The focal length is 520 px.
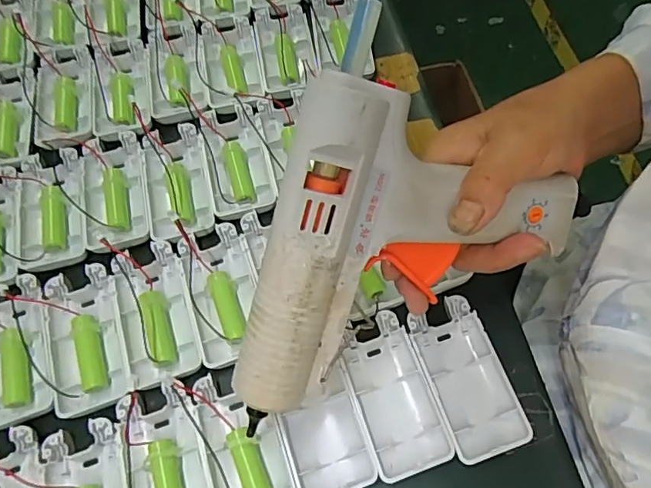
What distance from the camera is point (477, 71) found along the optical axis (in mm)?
1469

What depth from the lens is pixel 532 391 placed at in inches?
12.38

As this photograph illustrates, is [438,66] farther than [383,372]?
Yes

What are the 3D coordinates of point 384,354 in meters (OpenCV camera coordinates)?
(0.038, 0.070, 0.332)

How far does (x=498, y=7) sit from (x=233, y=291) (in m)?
1.440

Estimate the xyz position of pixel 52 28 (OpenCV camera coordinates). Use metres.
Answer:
(-0.230, -0.182, 0.457)

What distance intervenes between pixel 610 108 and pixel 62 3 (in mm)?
432

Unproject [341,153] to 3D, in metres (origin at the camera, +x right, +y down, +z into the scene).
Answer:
(0.007, -0.041, 0.236)

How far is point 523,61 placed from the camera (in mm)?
1411

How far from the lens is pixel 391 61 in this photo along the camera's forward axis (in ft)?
1.414

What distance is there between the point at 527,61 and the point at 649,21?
3.994ft

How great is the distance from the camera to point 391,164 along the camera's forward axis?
0.251m

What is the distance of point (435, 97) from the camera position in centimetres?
102.4

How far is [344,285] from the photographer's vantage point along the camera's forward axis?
264 mm

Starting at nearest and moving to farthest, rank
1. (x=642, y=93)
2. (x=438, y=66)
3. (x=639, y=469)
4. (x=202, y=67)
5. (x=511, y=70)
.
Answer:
(x=639, y=469) → (x=642, y=93) → (x=202, y=67) → (x=438, y=66) → (x=511, y=70)

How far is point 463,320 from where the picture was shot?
1.091 feet

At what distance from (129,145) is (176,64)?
81 millimetres

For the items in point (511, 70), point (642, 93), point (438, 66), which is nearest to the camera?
point (642, 93)

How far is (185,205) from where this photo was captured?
0.378 m

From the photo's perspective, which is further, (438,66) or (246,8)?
(438,66)

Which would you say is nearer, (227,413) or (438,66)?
(227,413)

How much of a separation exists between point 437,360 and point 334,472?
0.091 m

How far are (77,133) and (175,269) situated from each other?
0.140 metres
